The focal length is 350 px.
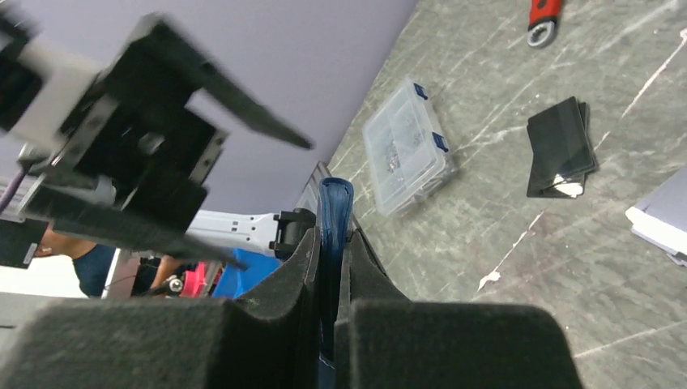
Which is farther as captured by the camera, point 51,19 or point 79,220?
point 51,19

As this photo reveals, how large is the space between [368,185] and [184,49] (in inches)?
19.03

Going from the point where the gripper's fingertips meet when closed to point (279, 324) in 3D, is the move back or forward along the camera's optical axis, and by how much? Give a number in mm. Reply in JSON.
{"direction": "back", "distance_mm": 108}

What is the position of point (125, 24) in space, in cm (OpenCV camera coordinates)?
(-40.3, -30.2, 62.4)

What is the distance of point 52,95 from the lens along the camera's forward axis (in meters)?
0.20

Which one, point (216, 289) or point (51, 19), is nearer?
point (51, 19)

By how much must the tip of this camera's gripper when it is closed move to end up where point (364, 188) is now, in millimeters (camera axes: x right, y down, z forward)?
(33, -27, 534)

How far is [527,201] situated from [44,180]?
16.46 inches

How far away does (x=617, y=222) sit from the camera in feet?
1.02

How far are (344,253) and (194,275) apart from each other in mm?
1518

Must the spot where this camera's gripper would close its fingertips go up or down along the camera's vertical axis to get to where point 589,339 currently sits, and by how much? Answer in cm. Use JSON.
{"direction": "down", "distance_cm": 11.0}

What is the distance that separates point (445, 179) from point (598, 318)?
9.64 inches

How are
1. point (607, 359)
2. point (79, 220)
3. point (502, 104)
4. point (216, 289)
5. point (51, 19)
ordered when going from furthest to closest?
1. point (216, 289)
2. point (51, 19)
3. point (502, 104)
4. point (607, 359)
5. point (79, 220)

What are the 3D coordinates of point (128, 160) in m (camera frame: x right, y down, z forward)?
(-0.151, -0.022, 0.238)

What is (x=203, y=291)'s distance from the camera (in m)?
1.45

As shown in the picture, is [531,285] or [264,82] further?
[264,82]

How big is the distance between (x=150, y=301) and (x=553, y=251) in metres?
0.39

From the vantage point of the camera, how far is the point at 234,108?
0.24 metres

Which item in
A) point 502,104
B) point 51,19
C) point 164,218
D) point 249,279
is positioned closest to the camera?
point 164,218

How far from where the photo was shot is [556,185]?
14.42 inches

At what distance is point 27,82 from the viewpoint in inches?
7.48

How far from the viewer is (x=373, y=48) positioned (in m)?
0.77

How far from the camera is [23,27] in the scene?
0.563ft

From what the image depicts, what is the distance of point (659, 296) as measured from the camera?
0.27 meters

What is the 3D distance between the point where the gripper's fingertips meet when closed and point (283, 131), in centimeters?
11.4

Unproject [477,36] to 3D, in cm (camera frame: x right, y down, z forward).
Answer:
(19.7, -24.1, 53.8)

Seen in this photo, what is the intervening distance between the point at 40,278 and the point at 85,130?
2.69 m
